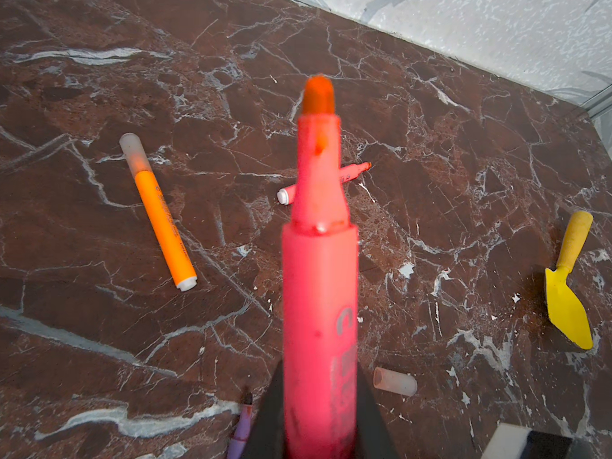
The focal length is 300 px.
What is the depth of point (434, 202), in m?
0.38
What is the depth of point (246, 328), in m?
0.24
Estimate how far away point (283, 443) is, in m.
0.07
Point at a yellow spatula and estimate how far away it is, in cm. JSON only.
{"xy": [566, 309], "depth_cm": 37.8}
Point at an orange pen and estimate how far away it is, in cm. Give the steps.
Location: (166, 230)
Opposite edges: (124, 134), (189, 288)
Apparent size = sqrt((189 - 124)^2 + (288 - 134)^2) = 167 px
Actual size: about 13.5 cm
Distance from the camera = focal length * actual size / apparent size = 300 * 13.5 / 167 = 24.3 cm
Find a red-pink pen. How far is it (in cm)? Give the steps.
Location: (318, 236)
Opposite edges: (283, 276), (357, 276)
Apparent size = 357 - 283 = 74 px
Actual size: about 1.4 cm
Distance from the camera = focal length * actual size / apparent size = 300 * 1.4 / 74 = 5.7 cm
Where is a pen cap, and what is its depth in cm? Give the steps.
Location: (130, 143)
Opposite edges: (126, 133), (141, 171)
Apparent size = sqrt((141 - 126)^2 + (171 - 133)^2) = 41 px
Actual size: about 3.4 cm
Distance from the camera = focal length * actual size / apparent size = 300 * 3.4 / 41 = 24.9 cm
